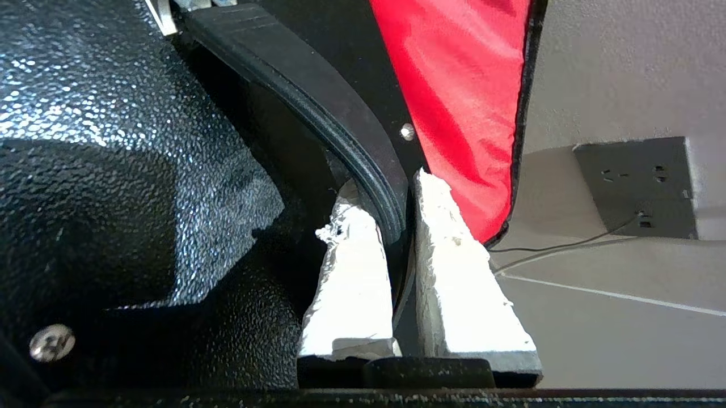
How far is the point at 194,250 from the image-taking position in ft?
0.384

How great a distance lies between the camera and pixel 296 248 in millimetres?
142

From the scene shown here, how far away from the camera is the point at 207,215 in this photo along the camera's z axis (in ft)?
0.393

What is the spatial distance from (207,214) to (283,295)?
42mm

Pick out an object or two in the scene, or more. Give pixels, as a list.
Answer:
- pebbled shell [113, 141]

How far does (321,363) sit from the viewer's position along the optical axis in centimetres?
7.0

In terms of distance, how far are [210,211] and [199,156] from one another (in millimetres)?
18

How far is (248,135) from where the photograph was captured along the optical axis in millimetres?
128

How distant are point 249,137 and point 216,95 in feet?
0.057

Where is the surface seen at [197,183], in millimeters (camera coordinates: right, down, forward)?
(-55, -7, 118)

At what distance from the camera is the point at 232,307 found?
12.3 cm

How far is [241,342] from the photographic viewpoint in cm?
12.4

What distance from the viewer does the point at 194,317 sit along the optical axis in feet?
0.379

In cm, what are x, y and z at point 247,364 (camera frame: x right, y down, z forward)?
(-4.1, 5.5, 12.5)
